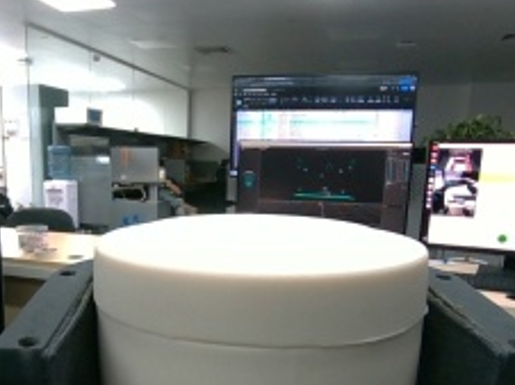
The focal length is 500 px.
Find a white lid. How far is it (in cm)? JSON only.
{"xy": [260, 329], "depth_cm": 6.6}
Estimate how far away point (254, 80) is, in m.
4.161
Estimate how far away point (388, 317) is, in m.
0.072
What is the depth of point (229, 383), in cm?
6.8
